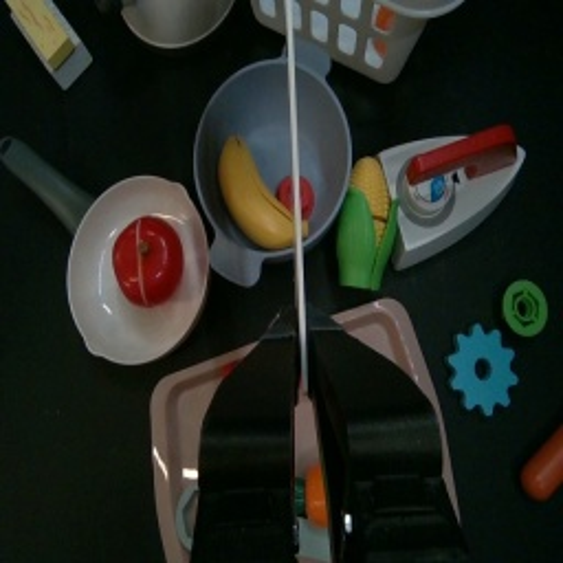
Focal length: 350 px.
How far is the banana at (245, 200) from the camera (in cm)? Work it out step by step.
Actual size ≈ 3.5 cm
Endpoints: (230, 210), (267, 187)
Apparent size = √((267 - 230)² + (210 - 187)²) = 44 px
Depth = focal length · actual size / apparent size = 350 · 3.5 / 44 = 27.8 cm
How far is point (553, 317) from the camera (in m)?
0.287
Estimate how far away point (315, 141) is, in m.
0.309
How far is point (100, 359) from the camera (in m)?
0.303
